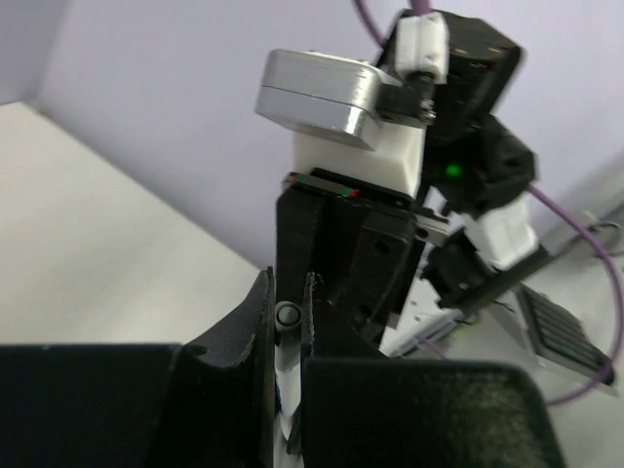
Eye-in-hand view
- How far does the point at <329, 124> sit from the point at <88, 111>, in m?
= 0.829
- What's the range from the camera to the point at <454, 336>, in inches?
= 41.9
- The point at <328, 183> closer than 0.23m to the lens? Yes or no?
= yes
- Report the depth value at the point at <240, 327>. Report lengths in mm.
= 90
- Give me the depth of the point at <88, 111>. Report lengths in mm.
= 778
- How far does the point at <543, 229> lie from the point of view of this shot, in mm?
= 820
